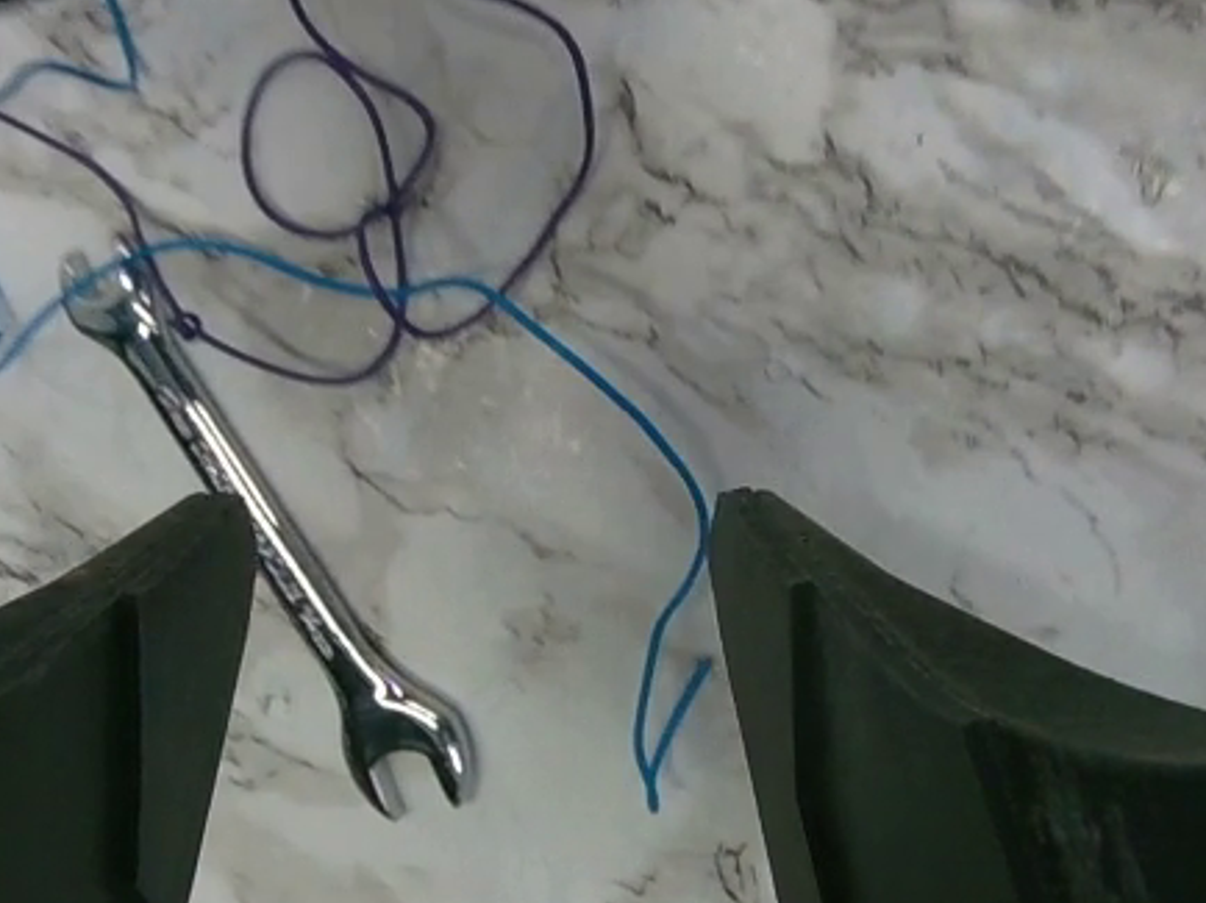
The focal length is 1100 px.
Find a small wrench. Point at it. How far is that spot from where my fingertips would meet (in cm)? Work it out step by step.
Where the fingertips would meet: pixel (479, 517), depth ≈ 14.9 cm
Small wrench: pixel (390, 712), depth ≈ 23.6 cm
Ahead = object depth - fingertip depth = 23.6 - 14.9 = 8.7 cm
Right of the fingertips ≈ -2.3 cm
Down from the fingertips ≈ 5.4 cm
Straight-line distance = √(ahead² + right² + down²) = √(8.7² + (-2.3)² + 5.4²) = 10.5 cm
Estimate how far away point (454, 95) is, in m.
0.220
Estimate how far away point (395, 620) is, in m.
0.238
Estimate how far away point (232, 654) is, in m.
0.135
